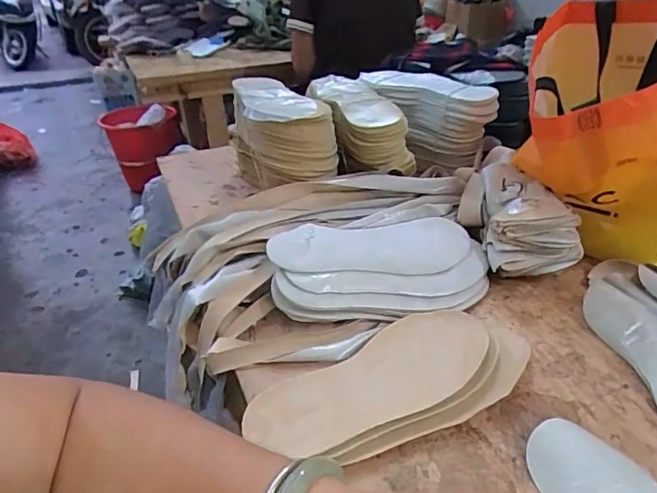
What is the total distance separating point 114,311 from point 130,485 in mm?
1547

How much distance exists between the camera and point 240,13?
1.987m

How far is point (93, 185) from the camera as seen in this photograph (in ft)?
8.634

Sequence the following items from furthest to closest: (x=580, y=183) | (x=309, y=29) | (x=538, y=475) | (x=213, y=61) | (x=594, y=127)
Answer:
(x=213, y=61)
(x=309, y=29)
(x=580, y=183)
(x=594, y=127)
(x=538, y=475)

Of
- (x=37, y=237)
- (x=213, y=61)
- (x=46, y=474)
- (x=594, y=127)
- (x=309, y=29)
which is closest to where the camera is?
(x=46, y=474)

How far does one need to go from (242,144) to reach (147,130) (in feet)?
5.660

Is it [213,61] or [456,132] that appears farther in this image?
[213,61]

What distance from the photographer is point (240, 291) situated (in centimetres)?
52.5

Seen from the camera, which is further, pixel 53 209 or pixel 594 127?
pixel 53 209

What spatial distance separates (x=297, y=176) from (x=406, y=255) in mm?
210

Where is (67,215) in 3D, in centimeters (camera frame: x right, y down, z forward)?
(-124.4, -14.9, 243.9)

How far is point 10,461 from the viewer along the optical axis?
0.289 meters

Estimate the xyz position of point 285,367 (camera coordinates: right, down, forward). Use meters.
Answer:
(-0.041, 0.117, 0.470)

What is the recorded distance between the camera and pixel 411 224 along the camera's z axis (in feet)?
1.952

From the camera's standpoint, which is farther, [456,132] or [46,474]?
[456,132]

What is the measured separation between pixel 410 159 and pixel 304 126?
0.175 meters

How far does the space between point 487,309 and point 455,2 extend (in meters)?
2.055

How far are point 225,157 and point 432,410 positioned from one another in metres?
0.643

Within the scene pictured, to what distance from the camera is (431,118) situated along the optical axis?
79.8cm

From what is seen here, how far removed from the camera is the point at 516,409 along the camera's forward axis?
0.408m

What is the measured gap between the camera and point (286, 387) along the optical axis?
0.430 metres

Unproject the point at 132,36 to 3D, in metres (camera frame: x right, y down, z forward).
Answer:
(-0.770, -0.831, 1.987)

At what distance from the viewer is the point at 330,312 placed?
1.634 ft
